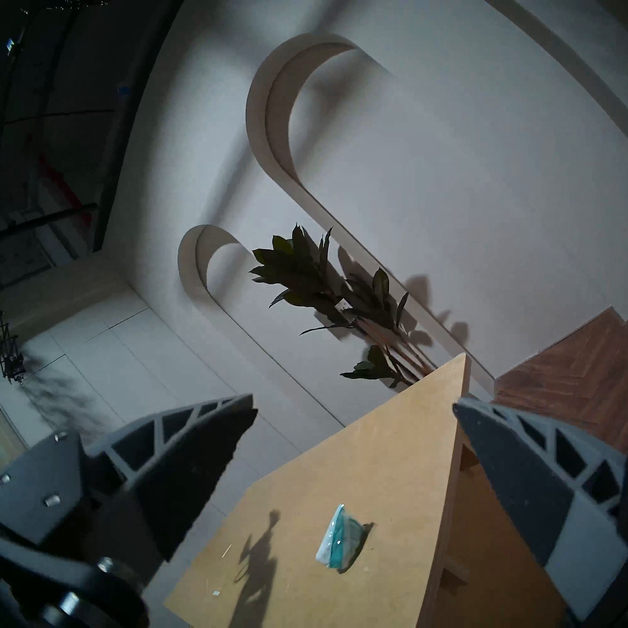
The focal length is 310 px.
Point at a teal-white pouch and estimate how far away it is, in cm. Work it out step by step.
Location: (342, 537)
Opposite edges: (329, 567), (352, 517)
Apparent span = sqrt((352 - 329)^2 + (567 - 517)^2) = 55 px
Actual span: about 7.5 cm
Depth = focal length * actual span / apparent span = 310 * 7.5 / 55 = 42.3 cm
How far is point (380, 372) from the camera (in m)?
1.67
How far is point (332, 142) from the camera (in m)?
1.66
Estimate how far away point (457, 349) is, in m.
1.82
